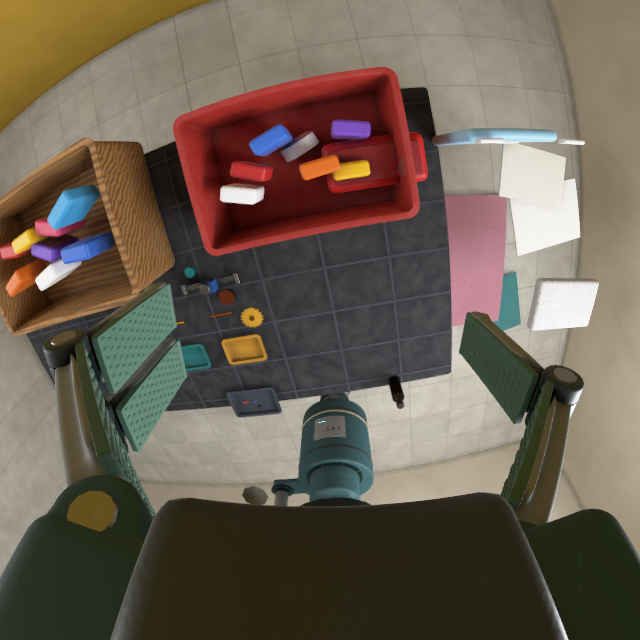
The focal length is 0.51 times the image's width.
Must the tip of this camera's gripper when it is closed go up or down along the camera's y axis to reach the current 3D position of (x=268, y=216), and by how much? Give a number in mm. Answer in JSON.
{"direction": "up", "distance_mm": 309}

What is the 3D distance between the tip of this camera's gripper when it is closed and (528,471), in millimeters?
126

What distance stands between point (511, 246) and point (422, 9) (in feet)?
4.666

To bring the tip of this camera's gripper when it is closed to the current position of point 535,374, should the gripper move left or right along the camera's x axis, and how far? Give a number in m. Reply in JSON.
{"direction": "right", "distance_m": 0.086}

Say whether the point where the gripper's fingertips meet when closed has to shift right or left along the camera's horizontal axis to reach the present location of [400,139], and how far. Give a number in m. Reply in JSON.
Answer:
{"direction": "right", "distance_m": 0.179}

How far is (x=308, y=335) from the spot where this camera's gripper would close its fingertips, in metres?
0.922

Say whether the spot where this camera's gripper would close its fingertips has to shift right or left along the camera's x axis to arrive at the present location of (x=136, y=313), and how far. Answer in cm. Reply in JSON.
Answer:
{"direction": "left", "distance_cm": 8.2}

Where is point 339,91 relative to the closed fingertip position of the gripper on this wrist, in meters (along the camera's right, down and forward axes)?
(0.048, -0.579, 0.496)

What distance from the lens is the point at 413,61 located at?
47.51 inches

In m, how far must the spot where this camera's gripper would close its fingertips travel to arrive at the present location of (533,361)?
0.109

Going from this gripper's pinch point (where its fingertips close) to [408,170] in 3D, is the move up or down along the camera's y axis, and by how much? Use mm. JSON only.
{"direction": "up", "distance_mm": 338}

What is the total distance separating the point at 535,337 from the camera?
1.902 m

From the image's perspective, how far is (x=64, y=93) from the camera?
1.200 meters

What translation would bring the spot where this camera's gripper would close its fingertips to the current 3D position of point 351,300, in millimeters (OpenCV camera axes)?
(100, -70, 857)

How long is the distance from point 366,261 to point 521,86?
147.1 cm

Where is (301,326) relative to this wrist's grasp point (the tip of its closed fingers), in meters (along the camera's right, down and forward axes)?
(-0.062, 0.014, 0.904)

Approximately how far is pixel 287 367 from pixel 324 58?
1.454m

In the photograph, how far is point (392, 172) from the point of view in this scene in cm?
72.2

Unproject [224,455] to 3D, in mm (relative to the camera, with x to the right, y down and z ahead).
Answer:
(-801, 1136, 2478)

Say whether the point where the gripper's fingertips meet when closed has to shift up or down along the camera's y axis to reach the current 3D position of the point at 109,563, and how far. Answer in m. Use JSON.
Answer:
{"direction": "down", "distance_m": 0.027}
